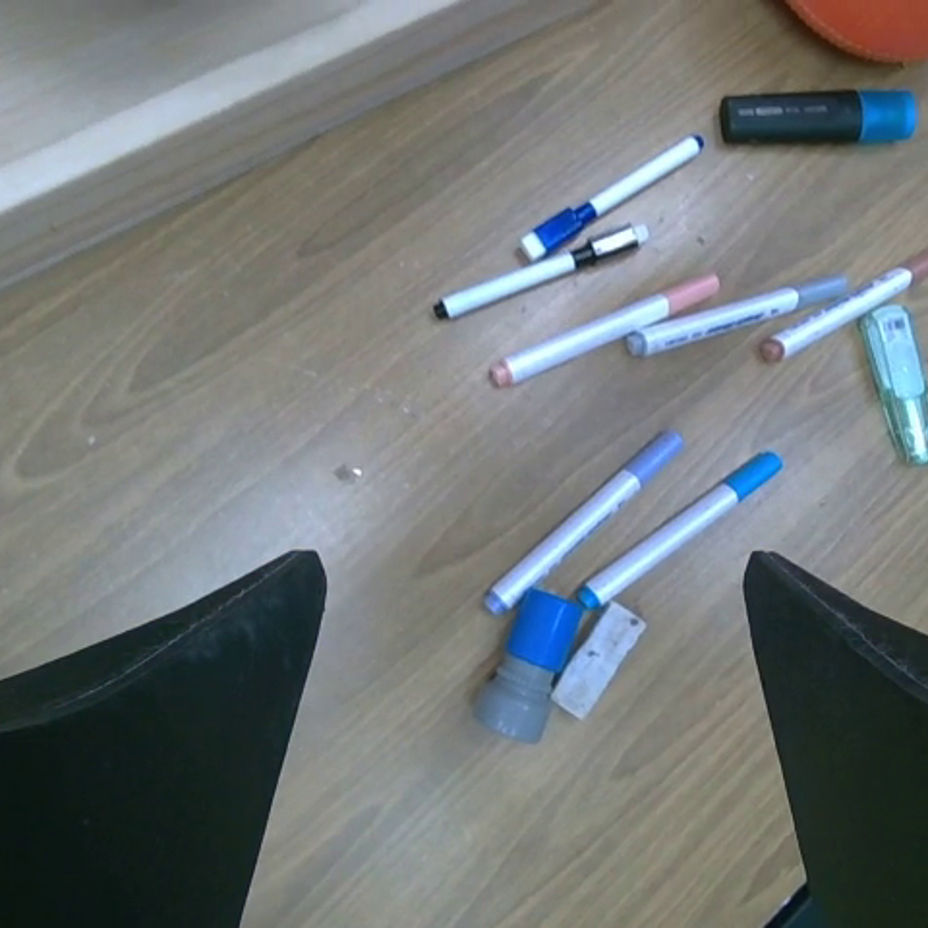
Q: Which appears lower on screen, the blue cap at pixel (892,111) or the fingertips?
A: the fingertips
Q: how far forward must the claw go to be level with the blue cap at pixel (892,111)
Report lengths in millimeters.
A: 320
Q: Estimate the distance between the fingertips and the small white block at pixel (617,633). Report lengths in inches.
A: 8.6
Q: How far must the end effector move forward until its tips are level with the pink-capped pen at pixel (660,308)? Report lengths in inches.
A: 8.7
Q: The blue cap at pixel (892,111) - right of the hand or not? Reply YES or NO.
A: YES
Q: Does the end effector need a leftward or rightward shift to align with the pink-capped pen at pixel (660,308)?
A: right
